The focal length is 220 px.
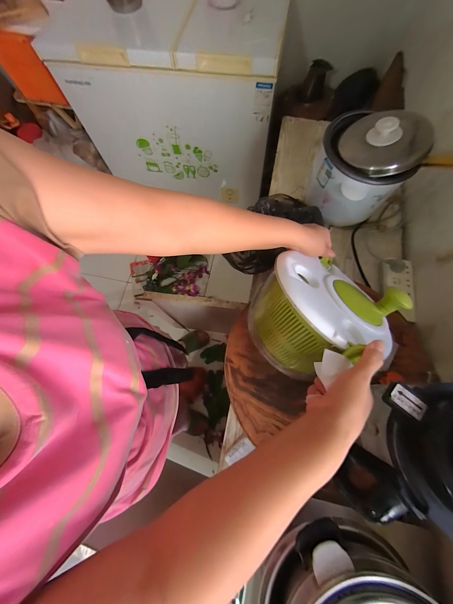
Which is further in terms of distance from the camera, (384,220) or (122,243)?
(384,220)

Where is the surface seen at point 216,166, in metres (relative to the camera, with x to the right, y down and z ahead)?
(-0.054, -0.707, 1.152)

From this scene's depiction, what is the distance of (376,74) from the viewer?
1.032 meters

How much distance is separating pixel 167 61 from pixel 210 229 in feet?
2.962

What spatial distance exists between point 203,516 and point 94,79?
4.528ft

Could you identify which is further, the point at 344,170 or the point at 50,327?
the point at 344,170

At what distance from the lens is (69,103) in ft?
3.243

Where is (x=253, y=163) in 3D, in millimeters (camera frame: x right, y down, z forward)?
(135, -690, 1099)

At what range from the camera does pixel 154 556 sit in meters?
0.190

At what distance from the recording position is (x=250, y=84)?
80.2 cm

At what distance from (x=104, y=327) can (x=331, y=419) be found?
271 mm

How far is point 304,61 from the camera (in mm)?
1009

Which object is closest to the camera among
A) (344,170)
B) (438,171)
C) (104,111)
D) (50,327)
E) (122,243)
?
(50,327)

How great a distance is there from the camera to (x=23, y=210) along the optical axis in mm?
168

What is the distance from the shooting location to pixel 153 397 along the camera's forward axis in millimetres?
349

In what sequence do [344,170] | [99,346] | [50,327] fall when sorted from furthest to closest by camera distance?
[344,170], [99,346], [50,327]

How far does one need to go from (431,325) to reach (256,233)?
1.625 feet

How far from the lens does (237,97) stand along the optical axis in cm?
84.8

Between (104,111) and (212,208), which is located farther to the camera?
(104,111)

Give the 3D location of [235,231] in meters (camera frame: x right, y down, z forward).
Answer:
(0.014, -0.109, 0.342)

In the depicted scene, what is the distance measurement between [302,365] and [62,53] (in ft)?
4.468

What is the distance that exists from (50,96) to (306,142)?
1.180 metres

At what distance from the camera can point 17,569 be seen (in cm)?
14.6
